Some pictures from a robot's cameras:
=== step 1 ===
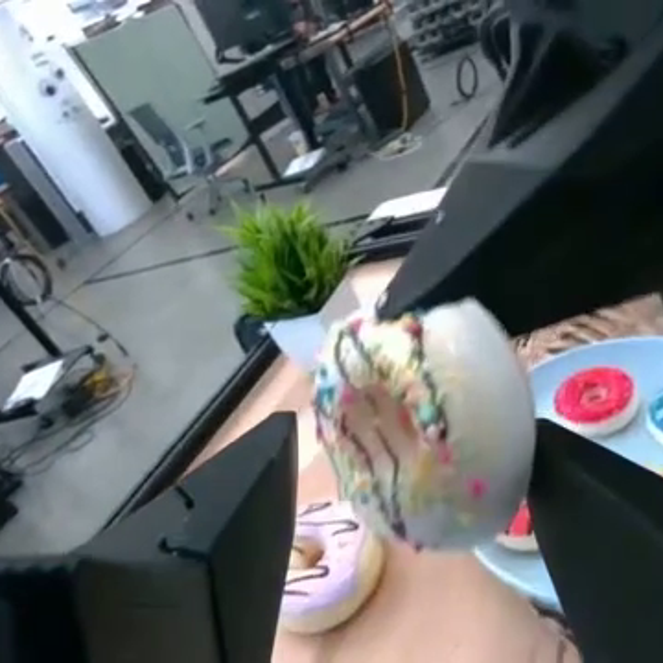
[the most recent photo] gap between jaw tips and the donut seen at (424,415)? About 1.6 cm
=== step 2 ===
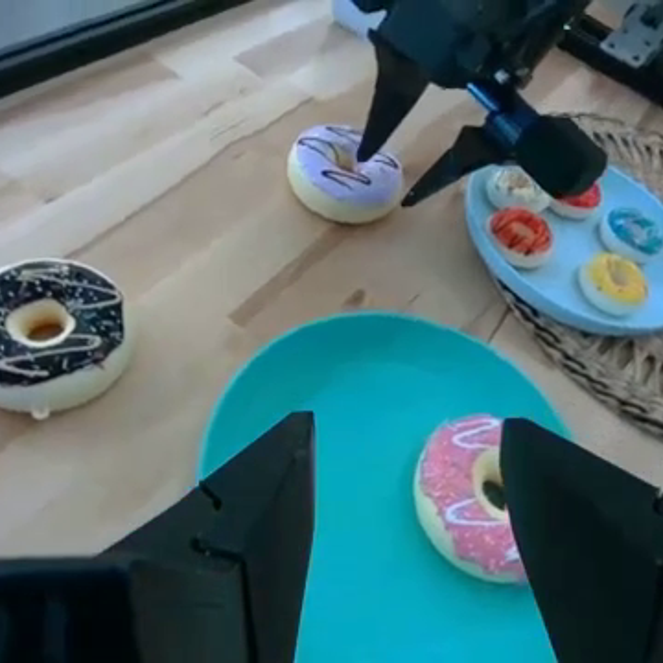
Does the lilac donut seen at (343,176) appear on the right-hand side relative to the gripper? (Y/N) N
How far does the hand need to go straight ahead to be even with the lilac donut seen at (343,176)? About 30.6 cm
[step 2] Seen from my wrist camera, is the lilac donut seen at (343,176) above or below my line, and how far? 2.4 cm up
